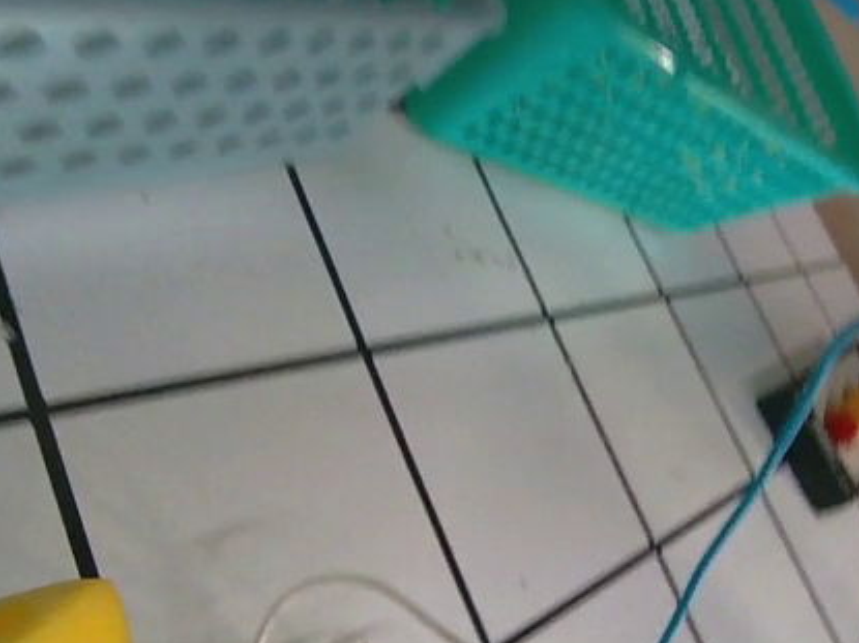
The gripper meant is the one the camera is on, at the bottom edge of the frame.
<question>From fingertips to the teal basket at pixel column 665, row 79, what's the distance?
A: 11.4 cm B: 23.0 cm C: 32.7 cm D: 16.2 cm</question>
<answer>B</answer>
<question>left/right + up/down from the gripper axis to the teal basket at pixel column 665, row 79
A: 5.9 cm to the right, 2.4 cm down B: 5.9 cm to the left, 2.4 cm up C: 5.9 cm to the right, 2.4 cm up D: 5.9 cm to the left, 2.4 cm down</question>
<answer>C</answer>
